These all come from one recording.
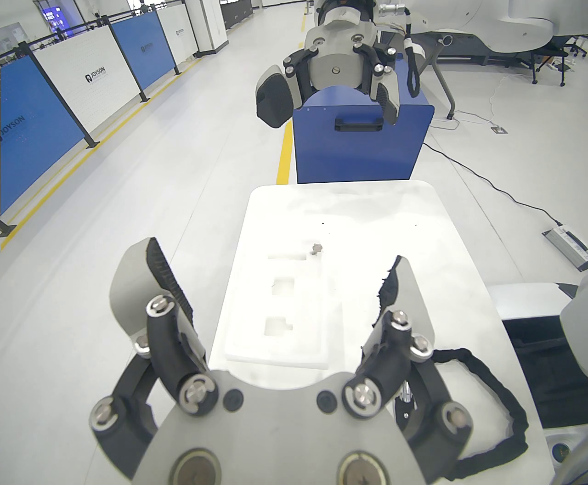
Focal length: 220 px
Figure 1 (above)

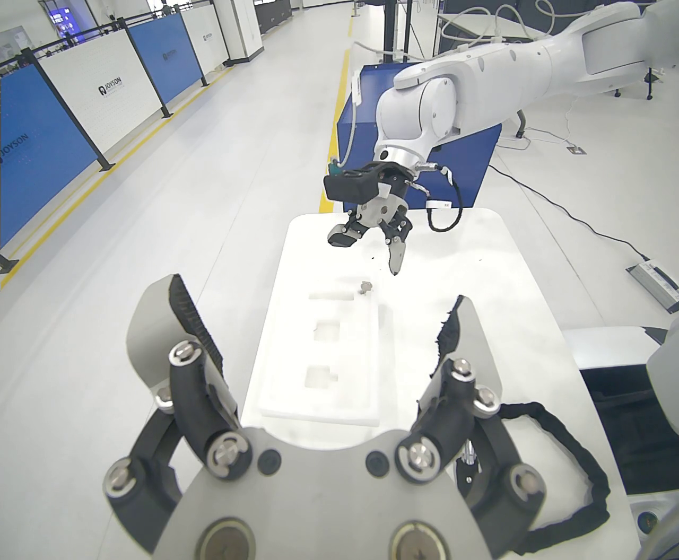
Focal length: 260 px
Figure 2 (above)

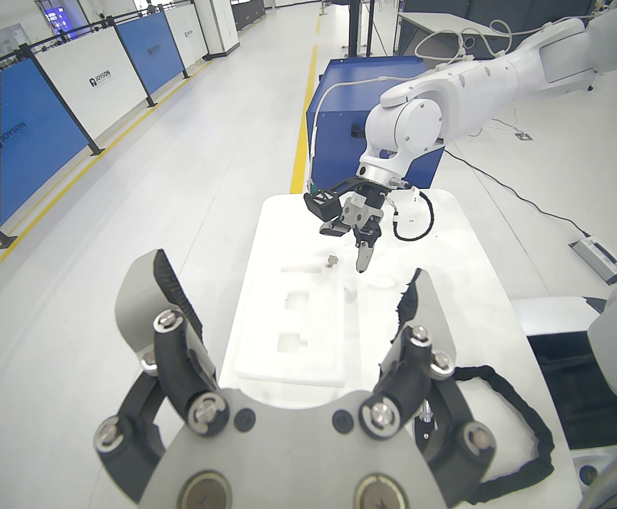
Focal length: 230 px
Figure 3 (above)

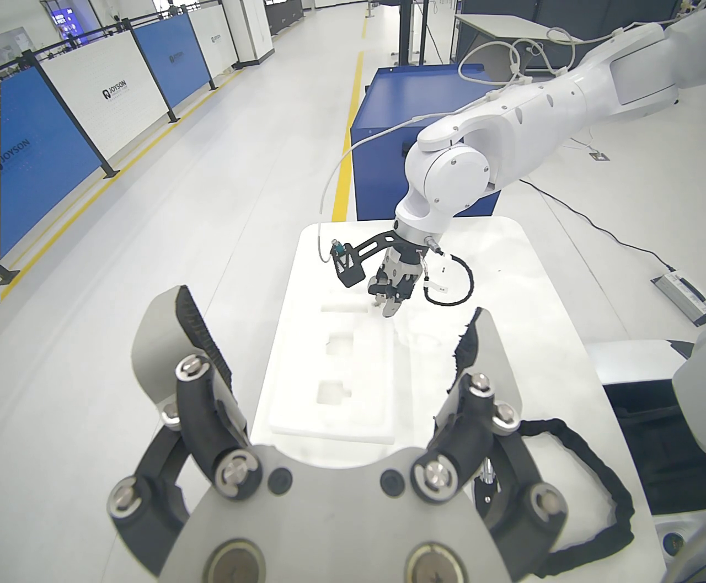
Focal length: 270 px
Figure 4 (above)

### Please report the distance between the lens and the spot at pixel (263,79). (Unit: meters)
approximately 4.18 m

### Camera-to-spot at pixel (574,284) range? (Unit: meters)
approximately 1.25 m

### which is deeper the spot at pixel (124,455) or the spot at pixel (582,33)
the spot at pixel (582,33)

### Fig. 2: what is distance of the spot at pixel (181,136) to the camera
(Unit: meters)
approximately 2.95 m

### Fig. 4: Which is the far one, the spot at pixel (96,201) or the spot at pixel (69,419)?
the spot at pixel (96,201)

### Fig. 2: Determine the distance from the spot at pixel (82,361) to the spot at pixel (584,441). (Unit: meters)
approximately 1.86 m

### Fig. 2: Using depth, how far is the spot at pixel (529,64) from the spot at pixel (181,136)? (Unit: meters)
approximately 3.61 m

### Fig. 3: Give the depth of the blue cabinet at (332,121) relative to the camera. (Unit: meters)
approximately 0.66 m

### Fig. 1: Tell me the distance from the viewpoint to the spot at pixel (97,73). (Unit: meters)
approximately 2.67 m

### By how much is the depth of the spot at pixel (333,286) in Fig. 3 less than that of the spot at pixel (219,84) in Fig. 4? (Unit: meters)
3.95 m

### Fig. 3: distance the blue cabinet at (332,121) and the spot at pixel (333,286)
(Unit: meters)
approximately 0.49 m

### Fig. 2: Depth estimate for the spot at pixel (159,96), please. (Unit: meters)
approximately 3.42 m

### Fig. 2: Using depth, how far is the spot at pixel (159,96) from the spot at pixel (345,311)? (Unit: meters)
approximately 4.64 m

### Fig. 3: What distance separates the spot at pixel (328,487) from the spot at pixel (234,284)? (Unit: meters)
approximately 1.30 m

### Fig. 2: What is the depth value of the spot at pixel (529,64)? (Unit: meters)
approximately 0.33 m

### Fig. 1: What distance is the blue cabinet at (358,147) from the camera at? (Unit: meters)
approximately 0.70 m

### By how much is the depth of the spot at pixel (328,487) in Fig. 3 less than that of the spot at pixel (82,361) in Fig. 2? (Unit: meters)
1.17 m

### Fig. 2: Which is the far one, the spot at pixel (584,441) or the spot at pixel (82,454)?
the spot at pixel (82,454)

